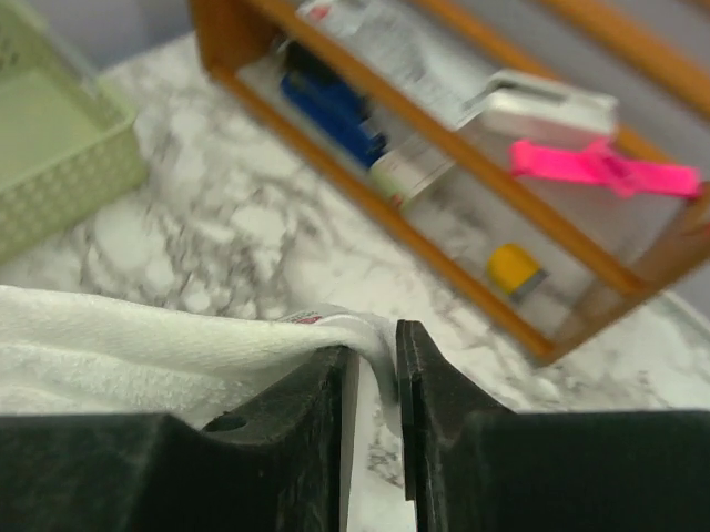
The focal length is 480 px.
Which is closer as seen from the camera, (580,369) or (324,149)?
(580,369)

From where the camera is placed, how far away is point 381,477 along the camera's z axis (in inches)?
15.36

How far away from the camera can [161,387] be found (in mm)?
137

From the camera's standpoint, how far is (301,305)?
1.491 feet

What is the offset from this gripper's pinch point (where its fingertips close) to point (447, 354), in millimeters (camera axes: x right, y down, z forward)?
(80, 63, 296)

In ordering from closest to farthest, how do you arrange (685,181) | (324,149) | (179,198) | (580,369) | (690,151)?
(685,181) < (690,151) < (580,369) < (179,198) < (324,149)

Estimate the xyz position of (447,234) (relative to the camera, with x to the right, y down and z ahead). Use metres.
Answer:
(0.100, -0.034, 0.508)

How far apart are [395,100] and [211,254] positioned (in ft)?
0.739

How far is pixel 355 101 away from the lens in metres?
0.506

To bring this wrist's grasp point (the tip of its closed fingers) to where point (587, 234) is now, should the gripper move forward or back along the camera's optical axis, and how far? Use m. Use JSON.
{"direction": "forward", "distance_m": 0.207}

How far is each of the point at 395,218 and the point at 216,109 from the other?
0.799 ft

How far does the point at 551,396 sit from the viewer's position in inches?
17.15

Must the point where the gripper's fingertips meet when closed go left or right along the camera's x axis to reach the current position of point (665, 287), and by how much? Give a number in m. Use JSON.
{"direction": "right", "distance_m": 0.186}

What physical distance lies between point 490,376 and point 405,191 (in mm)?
195

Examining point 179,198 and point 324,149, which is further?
point 324,149

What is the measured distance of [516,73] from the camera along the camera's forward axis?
36.5 centimetres

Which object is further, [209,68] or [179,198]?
[209,68]

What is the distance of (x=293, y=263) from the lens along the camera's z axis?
0.473 m

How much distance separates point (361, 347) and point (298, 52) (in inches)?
18.35

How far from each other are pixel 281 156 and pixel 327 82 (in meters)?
0.093

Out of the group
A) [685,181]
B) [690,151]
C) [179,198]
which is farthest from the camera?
[179,198]

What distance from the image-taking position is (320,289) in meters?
0.464

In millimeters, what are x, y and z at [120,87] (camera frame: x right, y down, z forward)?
(-255, -197, 552)

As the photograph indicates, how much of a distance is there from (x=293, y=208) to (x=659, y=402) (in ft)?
1.361

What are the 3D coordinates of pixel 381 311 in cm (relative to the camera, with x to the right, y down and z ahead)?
(2.6, 4.4, 45.9)

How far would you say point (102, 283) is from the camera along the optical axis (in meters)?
0.444

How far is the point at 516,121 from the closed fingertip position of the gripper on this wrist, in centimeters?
27.0
